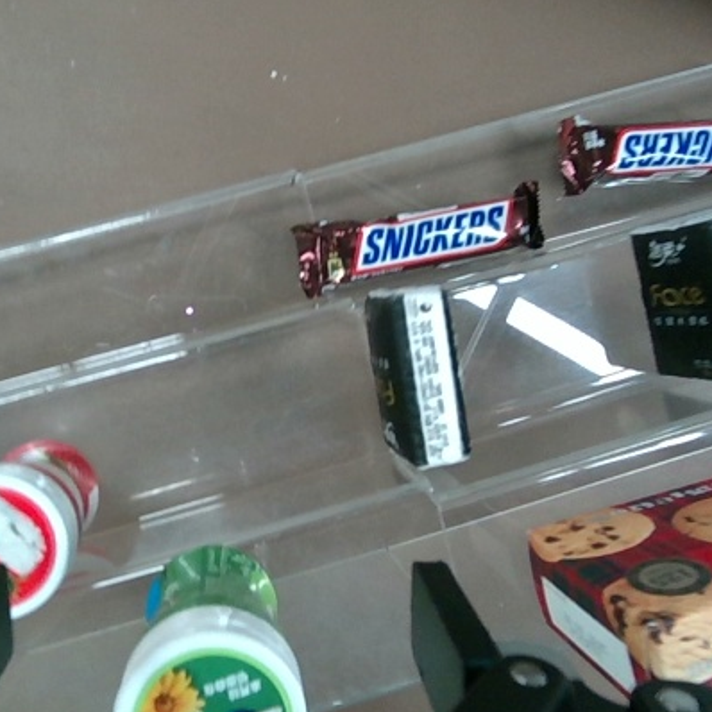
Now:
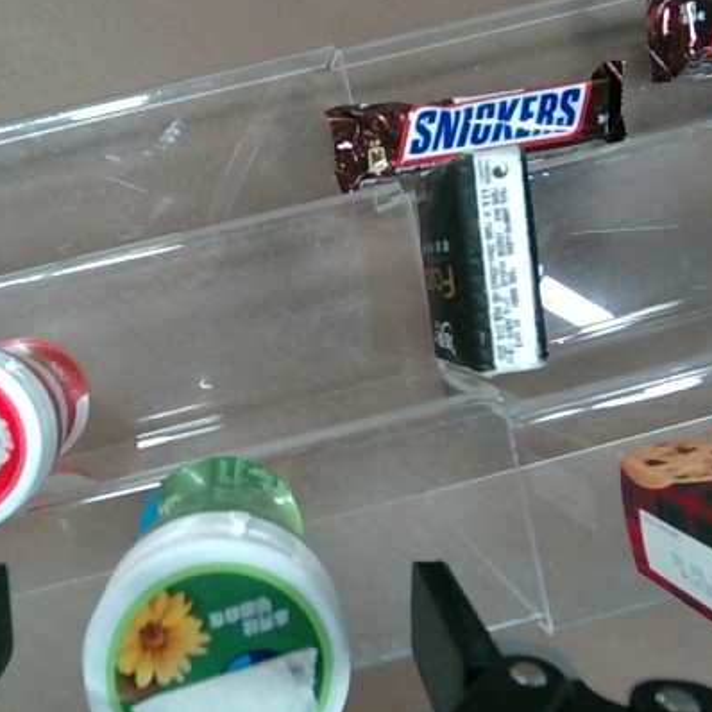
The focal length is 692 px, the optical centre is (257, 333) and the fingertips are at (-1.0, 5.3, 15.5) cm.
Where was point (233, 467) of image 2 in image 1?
[219, 556]
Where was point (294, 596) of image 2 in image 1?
[264, 670]
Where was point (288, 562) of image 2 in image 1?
[260, 645]
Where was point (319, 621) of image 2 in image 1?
[282, 688]
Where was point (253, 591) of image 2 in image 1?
[234, 667]
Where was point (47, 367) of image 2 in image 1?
[65, 470]
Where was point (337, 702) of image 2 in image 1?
out of view
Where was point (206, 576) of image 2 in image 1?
[200, 659]
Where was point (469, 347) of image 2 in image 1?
[407, 446]
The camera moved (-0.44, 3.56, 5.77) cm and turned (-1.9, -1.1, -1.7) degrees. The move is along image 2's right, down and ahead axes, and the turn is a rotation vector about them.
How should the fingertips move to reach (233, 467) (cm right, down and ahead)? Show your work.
Same point in image 1: (219, 556)
Lens distortion: small
Without the rotation = (219, 556) rotated by (1.9, 1.1, 1.7) degrees = (226, 530)
Disparity in y = 530 − 467 = 63 px
Pixels from centre = 530 − 333 = 197 px
Depth = (focal length × move down − pixels from centre × move ahead) ÷ disparity = (692 × 3.56 − 197 × 5.77) ÷ 63 = (2463.52 − 1136.69) ÷ 63 = 1326.83 ÷ 63 = 21.1 cm
Right of the camera = (x − centre x) × depth ÷ focal length = (233 − 257) × 21.1 ÷ 692 = -0.7 cm
Down from the camera = (y − centre y) × depth ÷ focal length = (467 − 333) × 21.1 ÷ 692 = 4.1 cm
From the fingertips = (right, down, depth) − fingertips = (-0.7, 4.1, 21.1) − (-1.0, 5.3, 15.5) = (0.3, -1.2, 5.6) cm
Is that point where the fingertips would close? no
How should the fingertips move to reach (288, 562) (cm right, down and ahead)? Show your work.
Same point in image 1: (260, 645)
Lens distortion: small
Without the rotation = (260, 645) rotated by (1.9, 1.1, 1.7) degrees = (264, 618)
Disparity in y = 618 − 562 = 56 px
Pixels from centre = 618 − 333 = 285 px
Depth = (focal length × move down − pixels from centre × move ahead) ÷ disparity = (692 × 3.56 − 285 × 5.77) ÷ 56 = (2463.52 − 1644.45) ÷ 56 = 819.07 ÷ 56 = 14.6 cm
Right of the camera = (x − centre x) × depth ÷ focal length = (288 − 257) × 14.6 ÷ 692 = 0.7 cm
Down from the camera = (y − centre y) × depth ÷ focal length = (562 − 333) × 14.6 ÷ 692 = 4.8 cm
From the fingertips = (right, down, depth) − fingertips = (0.7, 4.8, 14.6) − (-1.0, 5.3, 15.5) = (1.7, -0.5, -0.9) cm
Is that point where the fingertips would close? yes
